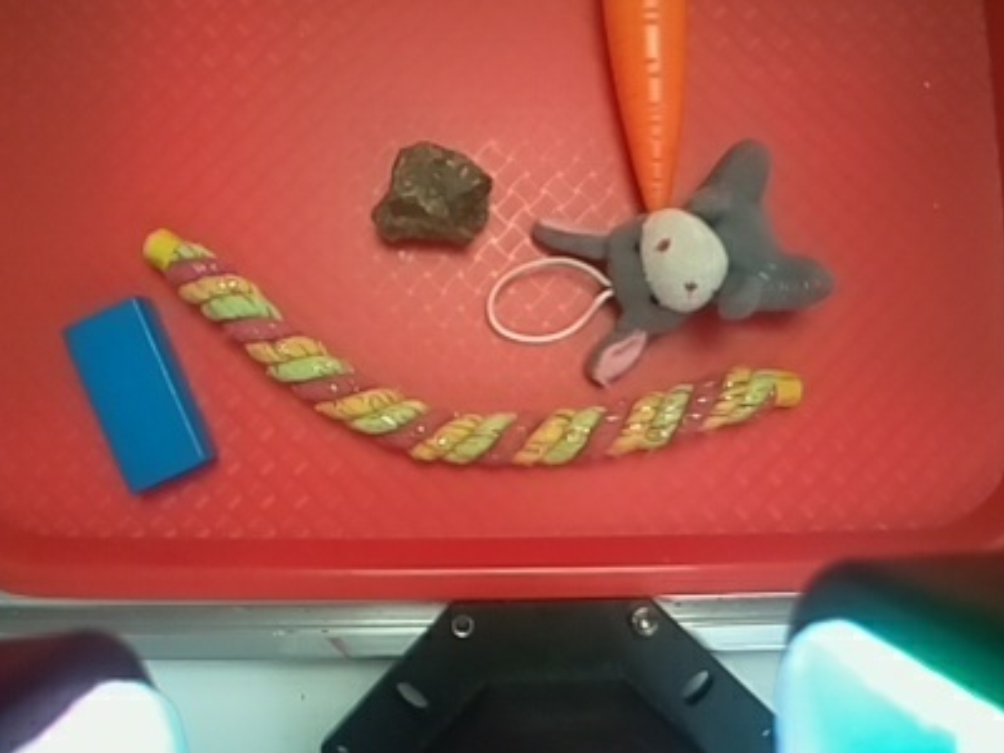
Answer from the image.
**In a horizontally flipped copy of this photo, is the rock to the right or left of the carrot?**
right

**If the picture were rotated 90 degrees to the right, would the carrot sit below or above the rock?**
below

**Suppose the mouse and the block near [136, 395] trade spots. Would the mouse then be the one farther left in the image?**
yes

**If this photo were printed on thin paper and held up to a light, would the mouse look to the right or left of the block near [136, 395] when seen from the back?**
left

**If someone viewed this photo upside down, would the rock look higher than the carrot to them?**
yes

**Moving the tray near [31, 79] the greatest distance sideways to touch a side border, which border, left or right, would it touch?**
right

